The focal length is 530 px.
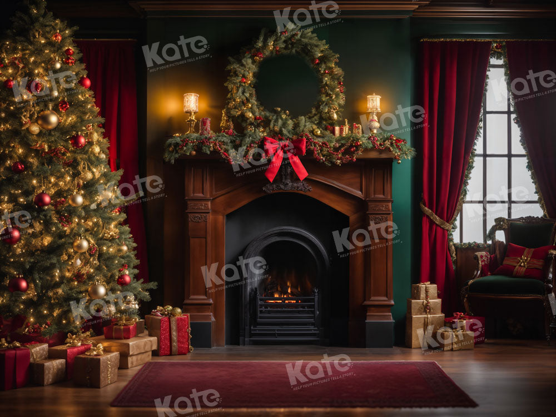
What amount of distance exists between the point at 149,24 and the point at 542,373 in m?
4.58

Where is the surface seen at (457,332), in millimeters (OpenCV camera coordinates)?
(1616, 1111, 4738)

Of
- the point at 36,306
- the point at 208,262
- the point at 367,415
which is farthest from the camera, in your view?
the point at 208,262

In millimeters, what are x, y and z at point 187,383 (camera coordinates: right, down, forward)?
(-635, 1221, 3684)

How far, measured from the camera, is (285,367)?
13.6 feet

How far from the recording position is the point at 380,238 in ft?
16.2

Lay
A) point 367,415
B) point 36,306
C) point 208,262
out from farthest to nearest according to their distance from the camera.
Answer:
point 208,262, point 36,306, point 367,415

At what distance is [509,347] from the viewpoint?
16.0ft

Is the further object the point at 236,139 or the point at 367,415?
the point at 236,139

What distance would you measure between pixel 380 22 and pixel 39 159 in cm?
339

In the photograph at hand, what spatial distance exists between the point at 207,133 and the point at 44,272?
5.96 feet

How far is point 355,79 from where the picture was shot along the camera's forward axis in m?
5.18

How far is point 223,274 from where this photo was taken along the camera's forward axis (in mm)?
5066

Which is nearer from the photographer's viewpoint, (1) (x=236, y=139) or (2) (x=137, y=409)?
(2) (x=137, y=409)

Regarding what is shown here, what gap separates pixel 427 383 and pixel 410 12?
3459mm

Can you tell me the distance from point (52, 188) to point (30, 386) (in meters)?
1.48

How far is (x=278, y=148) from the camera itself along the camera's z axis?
15.6 feet

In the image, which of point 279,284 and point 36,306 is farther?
point 279,284

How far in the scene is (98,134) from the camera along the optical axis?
4461 mm

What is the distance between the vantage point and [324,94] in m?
5.00

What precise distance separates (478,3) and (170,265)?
160 inches

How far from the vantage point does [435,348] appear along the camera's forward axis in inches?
189

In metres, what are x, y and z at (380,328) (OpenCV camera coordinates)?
(0.95, 1.11, 4.90)
